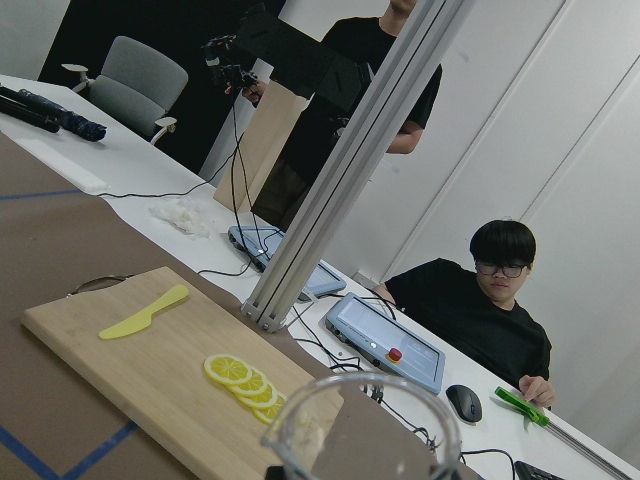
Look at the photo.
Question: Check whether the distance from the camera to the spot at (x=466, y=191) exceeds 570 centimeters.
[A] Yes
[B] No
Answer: B

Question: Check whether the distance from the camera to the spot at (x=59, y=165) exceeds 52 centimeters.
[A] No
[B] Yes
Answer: B

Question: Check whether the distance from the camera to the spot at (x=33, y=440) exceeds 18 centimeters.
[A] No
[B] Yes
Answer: B

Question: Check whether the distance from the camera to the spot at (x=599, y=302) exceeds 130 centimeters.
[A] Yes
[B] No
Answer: A

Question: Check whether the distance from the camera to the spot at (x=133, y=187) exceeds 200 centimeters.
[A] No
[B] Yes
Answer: A

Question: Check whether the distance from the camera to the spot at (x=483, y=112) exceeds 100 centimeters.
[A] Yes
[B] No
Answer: A

